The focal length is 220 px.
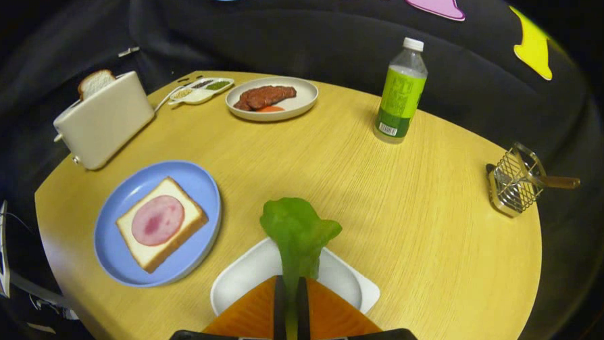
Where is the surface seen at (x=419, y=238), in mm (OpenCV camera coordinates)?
(144, 90, 230)

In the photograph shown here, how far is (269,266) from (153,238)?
0.465 ft

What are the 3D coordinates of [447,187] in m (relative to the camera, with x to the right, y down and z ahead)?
(0.227, 0.024, 0.292)

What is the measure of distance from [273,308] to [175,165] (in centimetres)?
27.5

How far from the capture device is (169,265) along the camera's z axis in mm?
197

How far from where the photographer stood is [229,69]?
2.364 ft

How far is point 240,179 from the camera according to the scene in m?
0.306

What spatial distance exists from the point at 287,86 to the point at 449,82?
1.375 ft

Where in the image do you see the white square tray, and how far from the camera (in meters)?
[234,280], 0.186 meters

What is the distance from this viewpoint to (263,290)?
114 mm

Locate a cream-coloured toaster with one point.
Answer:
(103,122)

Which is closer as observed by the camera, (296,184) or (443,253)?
(443,253)

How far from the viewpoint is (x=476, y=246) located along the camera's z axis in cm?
21.0

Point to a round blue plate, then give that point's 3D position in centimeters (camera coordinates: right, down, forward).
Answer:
[123,260], at (-22.9, 12.4, 19.0)

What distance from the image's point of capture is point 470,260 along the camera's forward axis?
0.196 m

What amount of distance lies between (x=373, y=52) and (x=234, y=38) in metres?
0.450

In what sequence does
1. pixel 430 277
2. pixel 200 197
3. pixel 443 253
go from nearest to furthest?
1. pixel 430 277
2. pixel 443 253
3. pixel 200 197

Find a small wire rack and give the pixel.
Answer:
(515, 180)

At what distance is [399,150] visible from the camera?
35.5 cm

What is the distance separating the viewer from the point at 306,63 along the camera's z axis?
1.917 ft

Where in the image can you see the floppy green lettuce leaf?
(298, 230)

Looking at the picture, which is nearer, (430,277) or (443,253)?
(430,277)
